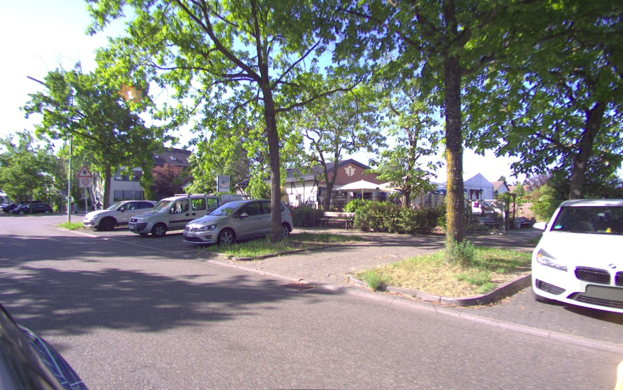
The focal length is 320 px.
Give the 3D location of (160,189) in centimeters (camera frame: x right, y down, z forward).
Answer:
(-1866, -53, 4138)

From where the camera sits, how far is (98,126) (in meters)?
18.4

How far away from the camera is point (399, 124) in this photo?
52.7 feet

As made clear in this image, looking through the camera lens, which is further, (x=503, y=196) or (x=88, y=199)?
(x=88, y=199)

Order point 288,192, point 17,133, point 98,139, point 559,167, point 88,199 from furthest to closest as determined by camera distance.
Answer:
point 88,199, point 17,133, point 288,192, point 98,139, point 559,167

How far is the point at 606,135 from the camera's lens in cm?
1246

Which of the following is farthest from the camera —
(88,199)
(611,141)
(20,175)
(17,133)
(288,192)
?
(88,199)

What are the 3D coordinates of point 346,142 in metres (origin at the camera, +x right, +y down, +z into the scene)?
(2.46, -3.11, 20.04)

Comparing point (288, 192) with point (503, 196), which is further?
point (288, 192)

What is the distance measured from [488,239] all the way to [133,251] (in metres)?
12.5

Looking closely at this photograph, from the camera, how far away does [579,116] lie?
11082 mm

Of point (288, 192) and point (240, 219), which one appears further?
point (288, 192)

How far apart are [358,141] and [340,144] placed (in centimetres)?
436

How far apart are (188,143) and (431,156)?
1145 centimetres

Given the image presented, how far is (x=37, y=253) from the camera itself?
32.2ft

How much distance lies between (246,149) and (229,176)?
49.8ft

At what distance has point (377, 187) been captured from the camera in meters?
24.1

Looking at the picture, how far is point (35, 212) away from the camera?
41339 millimetres

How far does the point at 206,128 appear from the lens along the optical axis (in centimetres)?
1170

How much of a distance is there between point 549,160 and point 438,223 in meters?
6.35

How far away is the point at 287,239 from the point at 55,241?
387 inches

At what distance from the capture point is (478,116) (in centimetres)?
1241

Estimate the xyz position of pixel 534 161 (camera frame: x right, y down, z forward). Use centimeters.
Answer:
(1100, -153, 1566)
